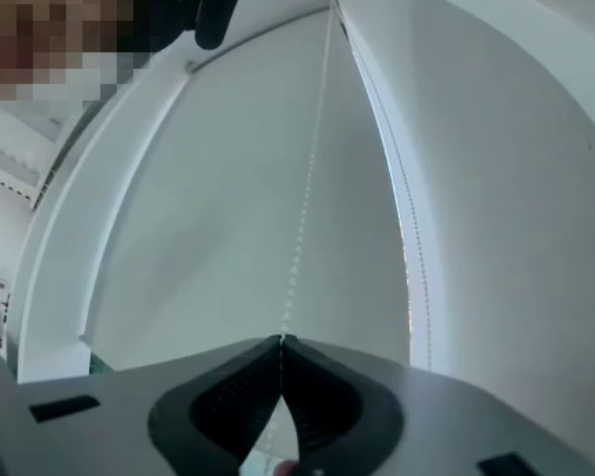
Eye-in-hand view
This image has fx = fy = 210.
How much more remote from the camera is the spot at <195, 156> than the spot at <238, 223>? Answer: 4.8 inches
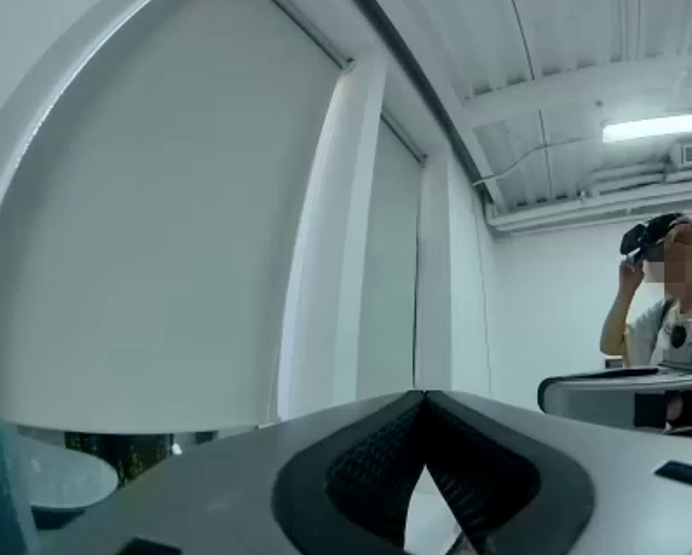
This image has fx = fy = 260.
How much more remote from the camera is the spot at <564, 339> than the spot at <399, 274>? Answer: 22.5 inches
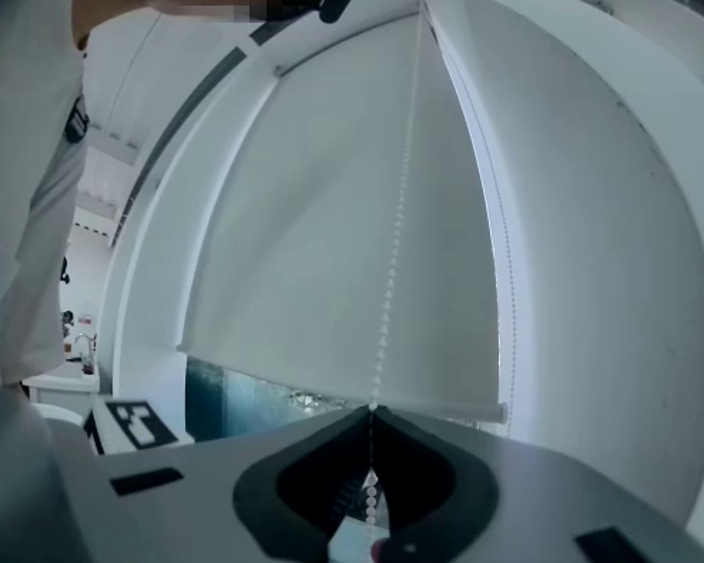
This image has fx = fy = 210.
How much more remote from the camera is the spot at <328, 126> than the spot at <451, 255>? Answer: 8.2 inches
